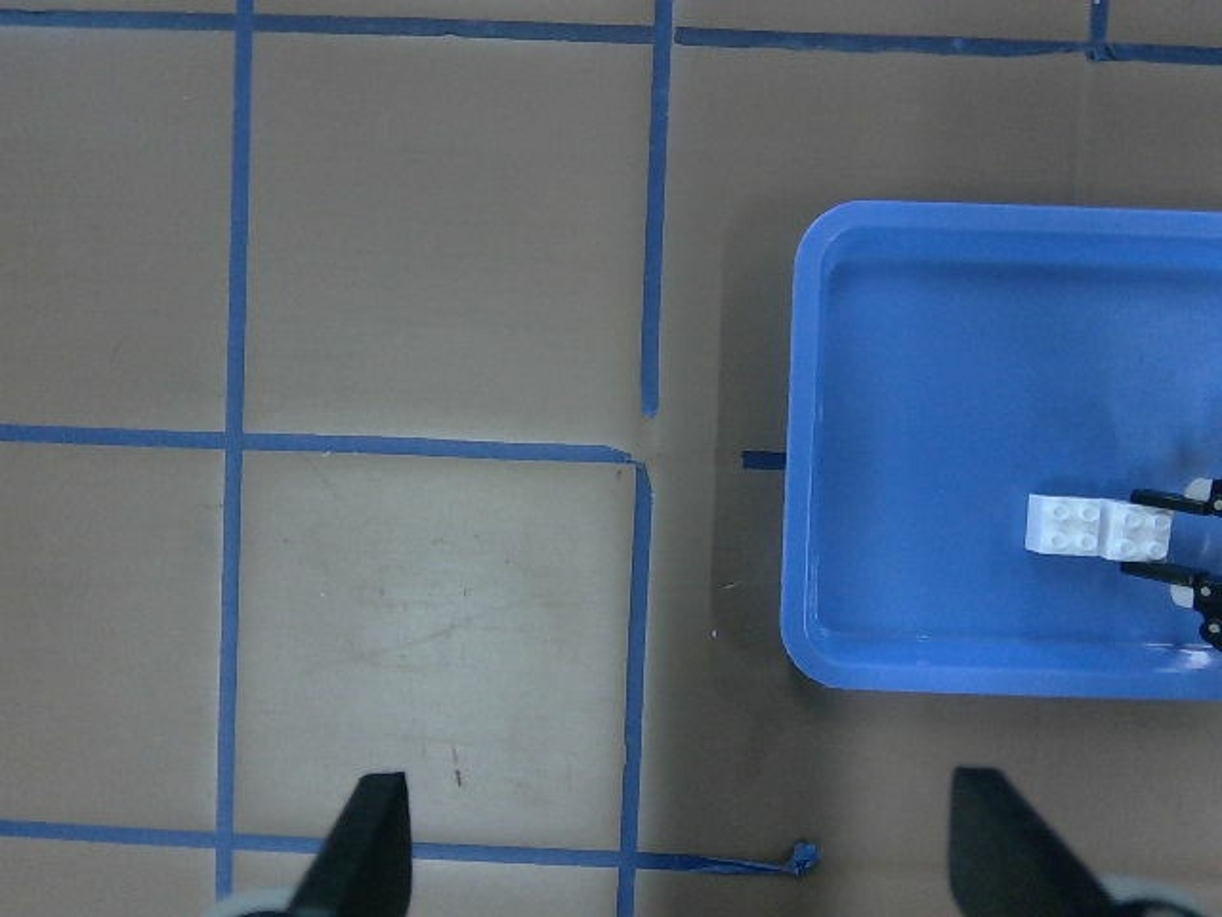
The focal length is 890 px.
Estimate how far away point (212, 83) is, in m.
0.49
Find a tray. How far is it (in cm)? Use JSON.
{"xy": [917, 383], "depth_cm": 50.4}
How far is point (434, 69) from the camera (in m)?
0.49
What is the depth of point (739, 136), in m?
0.49
